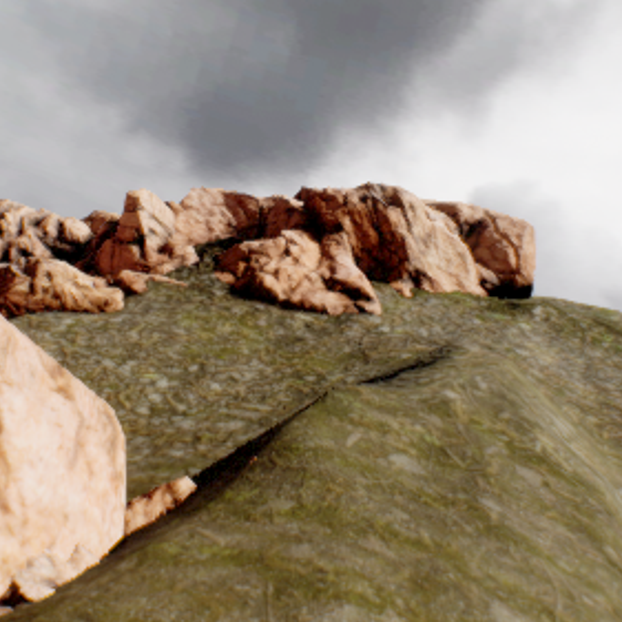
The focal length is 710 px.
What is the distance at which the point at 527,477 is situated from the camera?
78.4 feet

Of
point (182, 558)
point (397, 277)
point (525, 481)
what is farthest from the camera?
point (397, 277)

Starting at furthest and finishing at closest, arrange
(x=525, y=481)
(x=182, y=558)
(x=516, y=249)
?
(x=516, y=249)
(x=525, y=481)
(x=182, y=558)

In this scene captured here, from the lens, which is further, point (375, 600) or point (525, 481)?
point (525, 481)

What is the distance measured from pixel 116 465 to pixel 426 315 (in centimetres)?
4141

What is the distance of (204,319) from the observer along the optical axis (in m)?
52.7

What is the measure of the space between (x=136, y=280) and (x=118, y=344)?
13.4 m

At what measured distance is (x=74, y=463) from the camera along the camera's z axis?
706 inches

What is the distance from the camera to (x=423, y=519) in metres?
18.8

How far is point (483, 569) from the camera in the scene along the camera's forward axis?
16927 millimetres

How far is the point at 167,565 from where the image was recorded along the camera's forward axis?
15009 millimetres

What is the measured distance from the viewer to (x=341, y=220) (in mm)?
67301

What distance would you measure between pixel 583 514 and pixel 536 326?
135ft

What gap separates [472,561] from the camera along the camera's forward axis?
17143 millimetres

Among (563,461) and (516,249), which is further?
(516,249)

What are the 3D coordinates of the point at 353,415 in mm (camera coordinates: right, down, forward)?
(1444, 3423, 25179)

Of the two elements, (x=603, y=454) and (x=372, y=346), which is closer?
(x=603, y=454)

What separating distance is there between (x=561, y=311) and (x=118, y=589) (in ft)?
197

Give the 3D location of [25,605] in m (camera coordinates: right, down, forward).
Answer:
(-5.27, 5.31, 13.93)

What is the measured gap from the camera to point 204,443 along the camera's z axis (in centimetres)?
3248

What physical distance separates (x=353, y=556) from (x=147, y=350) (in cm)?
3168

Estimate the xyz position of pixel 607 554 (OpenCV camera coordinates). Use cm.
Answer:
(824, 659, 2107)

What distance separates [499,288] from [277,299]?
85.4ft
